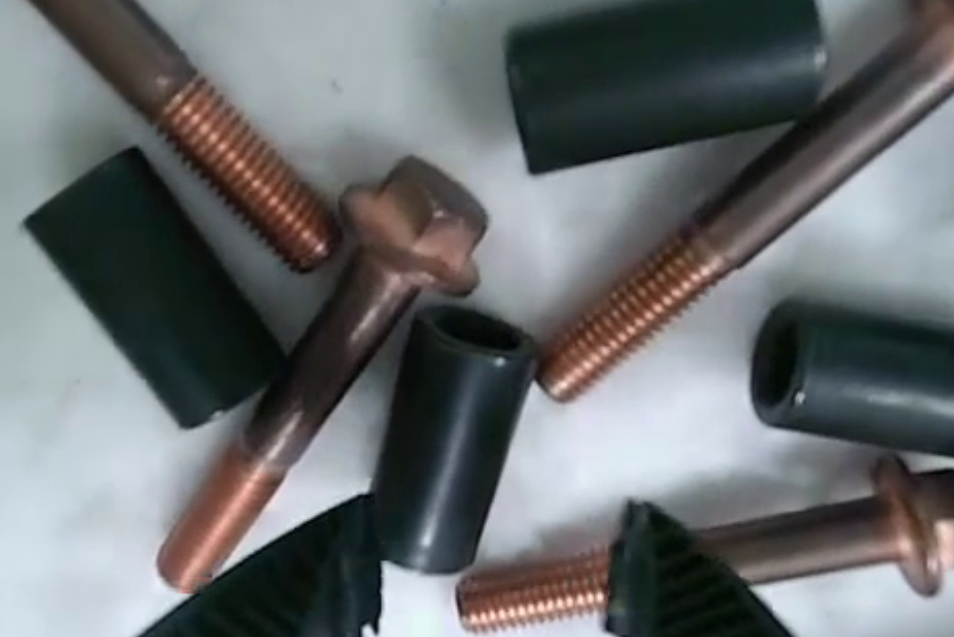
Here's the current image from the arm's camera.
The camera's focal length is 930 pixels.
Q1. Work out how long the black sleeve is. (in meters) Round it.
A1. 0.04 metres.

Q2. Does the black sleeve surpass 0.04 metres in width? Write 1 for yes and 0 for no.
A2. 0

Q3. Estimate the distance from the camera to the copper bolt. (in meters) Round it.
A3. 0.14 metres.

Q4. Give me the depth of the black sleeve. (in meters) Round it.
A4. 0.13 metres.

